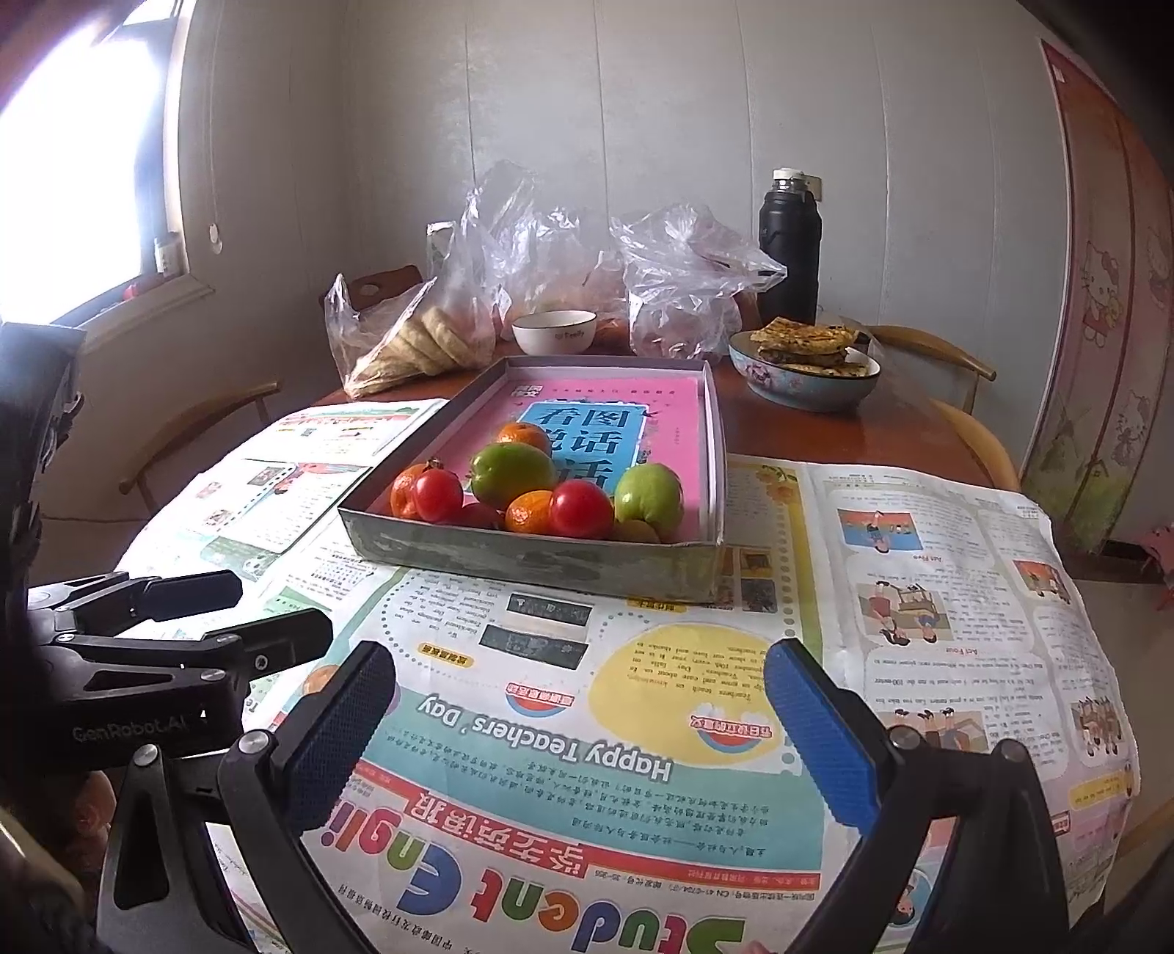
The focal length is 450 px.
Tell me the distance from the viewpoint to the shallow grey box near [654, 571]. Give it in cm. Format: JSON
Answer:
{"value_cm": 21.5}
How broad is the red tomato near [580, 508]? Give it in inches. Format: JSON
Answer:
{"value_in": 1.2}
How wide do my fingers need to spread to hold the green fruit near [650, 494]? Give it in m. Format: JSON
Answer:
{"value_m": 0.039}
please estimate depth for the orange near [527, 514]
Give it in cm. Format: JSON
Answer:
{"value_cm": 23.4}
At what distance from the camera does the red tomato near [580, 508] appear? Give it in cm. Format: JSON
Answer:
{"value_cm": 21.3}
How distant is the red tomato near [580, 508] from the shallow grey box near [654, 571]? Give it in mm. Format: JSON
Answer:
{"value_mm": 47}
